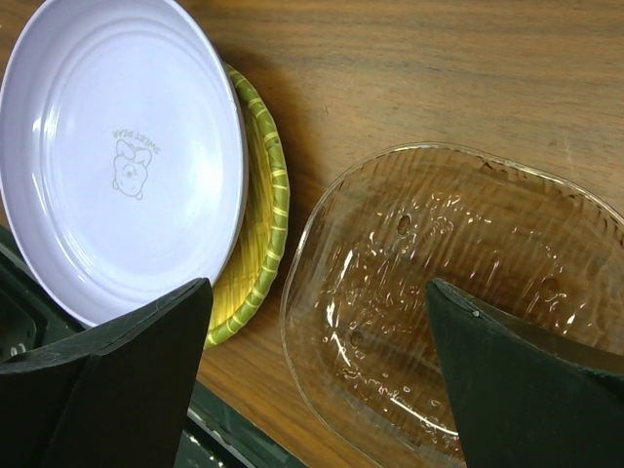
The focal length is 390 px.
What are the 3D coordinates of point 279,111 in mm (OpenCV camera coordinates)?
(-23, -72, 213)

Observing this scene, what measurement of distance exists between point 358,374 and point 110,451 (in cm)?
13.2

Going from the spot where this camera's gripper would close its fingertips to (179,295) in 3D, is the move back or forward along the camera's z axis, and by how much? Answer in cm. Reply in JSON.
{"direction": "back", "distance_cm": 2.9}

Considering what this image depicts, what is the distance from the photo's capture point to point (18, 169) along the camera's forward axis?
25.4 cm

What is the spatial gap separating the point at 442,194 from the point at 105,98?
21.1 centimetres

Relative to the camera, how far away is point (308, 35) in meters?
0.20

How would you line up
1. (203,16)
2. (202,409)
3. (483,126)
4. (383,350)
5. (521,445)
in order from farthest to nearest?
(202,409)
(203,16)
(383,350)
(483,126)
(521,445)

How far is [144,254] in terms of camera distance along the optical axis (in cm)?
23.9

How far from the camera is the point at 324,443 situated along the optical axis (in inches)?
8.27

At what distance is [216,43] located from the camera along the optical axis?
23.4 cm

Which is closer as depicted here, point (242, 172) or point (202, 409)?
point (242, 172)

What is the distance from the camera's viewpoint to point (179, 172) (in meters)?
0.22

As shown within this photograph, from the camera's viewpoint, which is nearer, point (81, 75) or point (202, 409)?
point (81, 75)

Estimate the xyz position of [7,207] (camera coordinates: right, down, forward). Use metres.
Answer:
(-0.208, -0.022, 0.252)

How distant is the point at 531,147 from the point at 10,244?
17.85 inches

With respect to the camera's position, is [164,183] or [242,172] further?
[164,183]

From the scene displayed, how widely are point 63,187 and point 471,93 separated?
0.856 feet

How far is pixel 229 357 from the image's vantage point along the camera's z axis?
0.24 metres

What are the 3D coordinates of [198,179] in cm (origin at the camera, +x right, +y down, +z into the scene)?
(-6.9, -3.4, 21.6)

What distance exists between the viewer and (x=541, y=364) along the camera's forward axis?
0.07 m

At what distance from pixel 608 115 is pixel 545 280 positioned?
6.7 centimetres

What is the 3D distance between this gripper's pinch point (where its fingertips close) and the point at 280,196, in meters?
0.06

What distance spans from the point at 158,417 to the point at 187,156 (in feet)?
0.51

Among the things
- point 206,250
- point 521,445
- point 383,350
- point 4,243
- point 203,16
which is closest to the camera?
point 521,445

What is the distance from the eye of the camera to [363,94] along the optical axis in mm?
190

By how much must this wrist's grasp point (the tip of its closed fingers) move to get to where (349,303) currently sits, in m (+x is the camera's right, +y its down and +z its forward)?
(0.016, 0.014, 0.045)

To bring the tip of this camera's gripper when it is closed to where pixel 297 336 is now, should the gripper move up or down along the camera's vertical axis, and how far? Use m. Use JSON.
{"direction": "down", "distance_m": 0.033}
